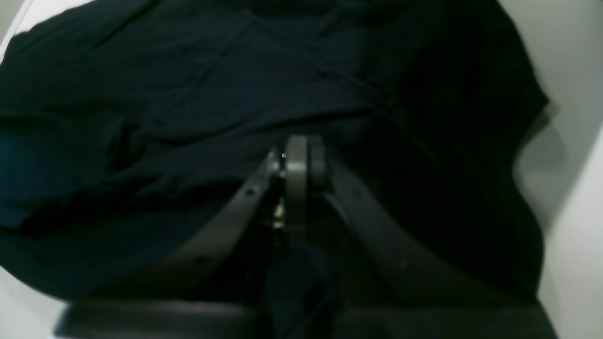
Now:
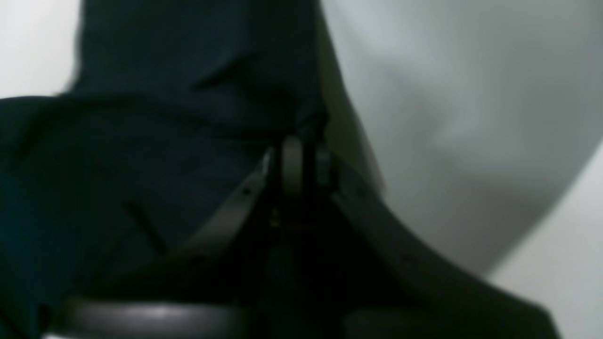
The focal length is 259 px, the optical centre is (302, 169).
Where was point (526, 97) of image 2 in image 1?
[580, 52]
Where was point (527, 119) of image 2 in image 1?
[584, 65]
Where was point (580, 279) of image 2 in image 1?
out of view
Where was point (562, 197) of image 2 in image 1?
out of view
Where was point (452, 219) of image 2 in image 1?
[543, 138]
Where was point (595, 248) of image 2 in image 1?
out of view
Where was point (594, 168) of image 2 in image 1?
out of view
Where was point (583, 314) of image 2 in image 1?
out of view
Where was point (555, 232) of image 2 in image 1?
out of view
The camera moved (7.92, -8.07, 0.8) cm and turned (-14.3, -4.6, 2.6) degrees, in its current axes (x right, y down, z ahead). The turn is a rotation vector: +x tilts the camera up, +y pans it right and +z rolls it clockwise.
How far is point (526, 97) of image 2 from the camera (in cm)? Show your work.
In image 1: (580, 52)
Lens distortion: too large to triangulate
Estimated depth ≈ 10.5 cm
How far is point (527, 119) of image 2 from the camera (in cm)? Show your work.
In image 1: (584, 65)
Lens distortion: too large to triangulate
Estimated depth ≈ 10.5 cm
